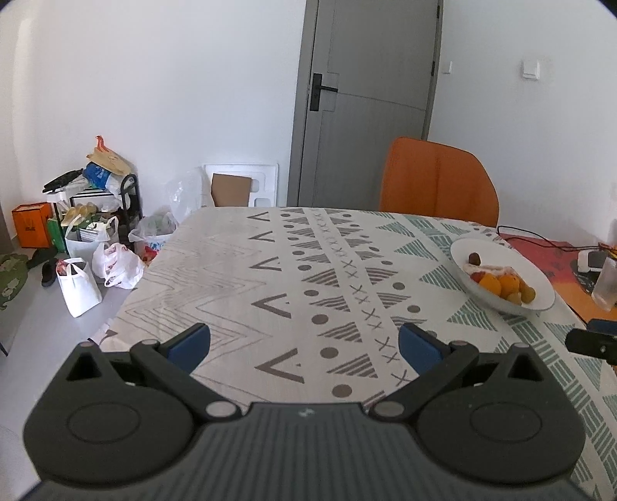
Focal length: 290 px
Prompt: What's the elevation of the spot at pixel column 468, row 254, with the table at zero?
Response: 21 mm

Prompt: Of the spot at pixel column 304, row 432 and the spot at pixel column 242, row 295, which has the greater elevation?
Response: the spot at pixel column 304, row 432

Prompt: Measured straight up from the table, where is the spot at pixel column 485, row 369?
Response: 156 mm

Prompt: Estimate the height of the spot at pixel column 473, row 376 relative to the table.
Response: 153 mm

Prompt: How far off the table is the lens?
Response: 223 mm

